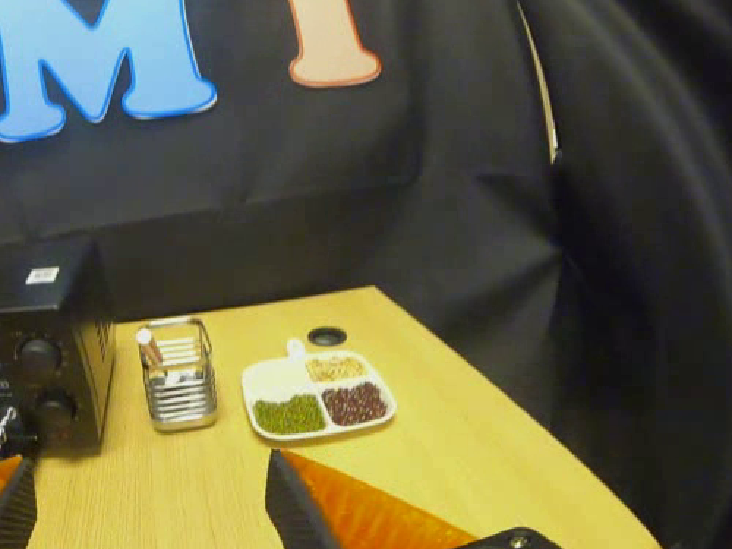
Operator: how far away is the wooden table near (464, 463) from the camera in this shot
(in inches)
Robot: 16 inches
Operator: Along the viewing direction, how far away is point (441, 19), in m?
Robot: 0.72 metres
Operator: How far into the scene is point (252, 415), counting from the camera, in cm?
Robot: 45 centimetres
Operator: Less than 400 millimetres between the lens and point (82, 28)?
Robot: no
